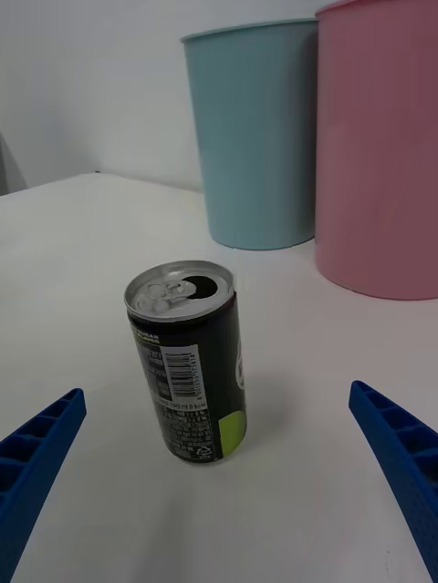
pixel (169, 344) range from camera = 156 mm
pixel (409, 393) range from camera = 230 mm
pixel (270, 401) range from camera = 237 mm
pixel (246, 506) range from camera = 181 mm
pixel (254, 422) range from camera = 224 mm
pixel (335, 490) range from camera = 183 mm
